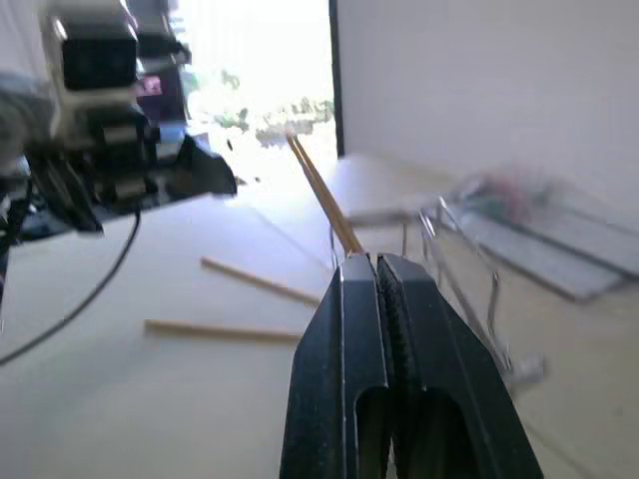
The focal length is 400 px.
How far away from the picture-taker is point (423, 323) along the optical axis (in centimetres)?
6.7

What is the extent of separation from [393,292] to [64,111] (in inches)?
9.37

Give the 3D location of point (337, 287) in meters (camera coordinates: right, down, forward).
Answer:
(0.005, 0.009, 0.078)

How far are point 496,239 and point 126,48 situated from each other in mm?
523

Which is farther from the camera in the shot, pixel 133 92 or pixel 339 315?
pixel 133 92

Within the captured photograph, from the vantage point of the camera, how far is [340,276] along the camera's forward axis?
0.264ft

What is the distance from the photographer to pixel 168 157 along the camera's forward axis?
0.259 m

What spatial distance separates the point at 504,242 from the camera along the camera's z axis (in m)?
0.562

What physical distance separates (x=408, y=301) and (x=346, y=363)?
18mm

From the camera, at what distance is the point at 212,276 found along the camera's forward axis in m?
0.572

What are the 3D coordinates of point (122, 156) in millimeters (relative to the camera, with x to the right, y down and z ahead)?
(-121, -53, 245)

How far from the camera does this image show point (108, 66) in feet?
0.726

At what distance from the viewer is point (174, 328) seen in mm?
475

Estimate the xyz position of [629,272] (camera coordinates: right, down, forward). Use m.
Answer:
(0.392, 0.040, 0.484)

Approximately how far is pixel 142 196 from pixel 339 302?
0.223m

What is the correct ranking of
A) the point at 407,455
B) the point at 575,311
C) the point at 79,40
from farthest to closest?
the point at 575,311
the point at 79,40
the point at 407,455

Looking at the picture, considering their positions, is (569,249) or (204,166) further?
(569,249)

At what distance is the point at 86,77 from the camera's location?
220 millimetres

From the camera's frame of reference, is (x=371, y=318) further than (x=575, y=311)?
No

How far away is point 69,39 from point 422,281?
225 millimetres

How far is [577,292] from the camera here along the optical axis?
1.515 ft

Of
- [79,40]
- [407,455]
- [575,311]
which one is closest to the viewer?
[407,455]

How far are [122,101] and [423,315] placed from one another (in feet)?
0.788
